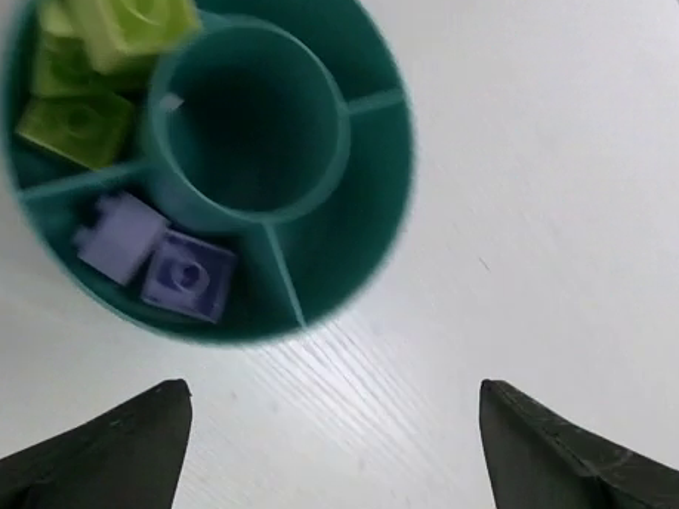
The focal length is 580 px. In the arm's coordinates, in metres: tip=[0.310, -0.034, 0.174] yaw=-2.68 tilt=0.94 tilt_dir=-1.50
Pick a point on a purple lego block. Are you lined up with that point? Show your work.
Purple lego block: pixel (190, 270)
Where the gripper would land if lowered straight down: (194, 348)
Error right in the picture ≈ -0.011 m
Error up in the picture ≈ 0.038 m
Picture right, in the arm's axes = (cos(yaw), sin(yaw)) = (cos(-2.68), sin(-2.68)) = (-0.895, -0.445)
Picture up, in the arm's axes = (-sin(yaw), cos(yaw)) = (0.445, -0.895)
Move = error right * picture right + error up * picture up = -0.011 * (-0.895, -0.445) + 0.038 * (0.445, -0.895) = (0.027, -0.029) m
New position = tip + move = (0.310, -0.034) + (0.027, -0.029) = (0.337, -0.063) m
Length of the move = sqrt(0.027^2 + (-0.029)^2) = 0.040 m
Lined up (within 0.02 m)? 0.040 >= 0.02, so no
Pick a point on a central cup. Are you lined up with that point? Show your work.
Central cup: pixel (249, 117)
Where the gripper would land if lowered straight down: (194, 348)
Error right in the picture ≈ 0.015 m
Error up in the picture ≈ 0.105 m
Picture right, in the arm's axes = (cos(yaw), sin(yaw)) = (cos(-2.68), sin(-2.68)) = (-0.895, -0.445)
Picture up, in the arm's axes = (-sin(yaw), cos(yaw)) = (0.445, -0.895)
Move = error right * picture right + error up * picture up = 0.015 * (-0.895, -0.445) + 0.105 * (0.445, -0.895) = (0.033, -0.101) m
New position = tip + move = (0.310, -0.034) + (0.033, -0.101) = (0.343, -0.135) m
Length of the move = sqrt(0.033^2 + (-0.101)^2) = 0.106 m
Lined up (within 0.02 m)? 0.106 >= 0.02, so no
